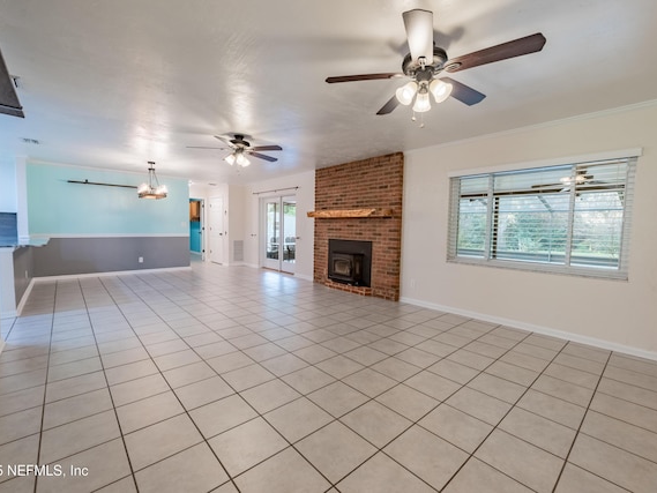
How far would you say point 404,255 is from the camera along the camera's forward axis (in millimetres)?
5020

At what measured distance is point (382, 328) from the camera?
3.71 meters

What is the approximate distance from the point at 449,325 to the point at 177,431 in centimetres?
322

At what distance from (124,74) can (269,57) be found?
1300 mm

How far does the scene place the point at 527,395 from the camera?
2292mm

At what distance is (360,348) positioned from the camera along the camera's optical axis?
122 inches

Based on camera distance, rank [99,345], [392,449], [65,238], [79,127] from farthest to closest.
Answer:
[65,238] > [79,127] > [99,345] > [392,449]

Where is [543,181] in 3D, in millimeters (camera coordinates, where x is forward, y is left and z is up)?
(3605, -2586, 777)

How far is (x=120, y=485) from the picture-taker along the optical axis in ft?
4.72

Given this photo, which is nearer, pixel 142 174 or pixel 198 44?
pixel 198 44

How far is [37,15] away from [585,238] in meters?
5.05

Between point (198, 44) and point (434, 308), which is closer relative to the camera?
point (198, 44)

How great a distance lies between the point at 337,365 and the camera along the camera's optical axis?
2700 mm

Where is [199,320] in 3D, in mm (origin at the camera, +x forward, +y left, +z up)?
(3874, 1664, -953)

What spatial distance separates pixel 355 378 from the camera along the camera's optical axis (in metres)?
2.49

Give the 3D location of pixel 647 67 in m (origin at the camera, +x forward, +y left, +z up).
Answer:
(2.25, -2.40, 1.35)

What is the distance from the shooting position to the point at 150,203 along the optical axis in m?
7.42

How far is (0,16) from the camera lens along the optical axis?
5.90 feet

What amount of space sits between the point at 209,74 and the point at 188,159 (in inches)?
141

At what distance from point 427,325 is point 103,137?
5196 mm

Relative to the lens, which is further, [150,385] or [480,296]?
[480,296]

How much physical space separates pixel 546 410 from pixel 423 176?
345 centimetres

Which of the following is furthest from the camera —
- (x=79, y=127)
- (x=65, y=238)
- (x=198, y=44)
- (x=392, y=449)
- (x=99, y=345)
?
(x=65, y=238)
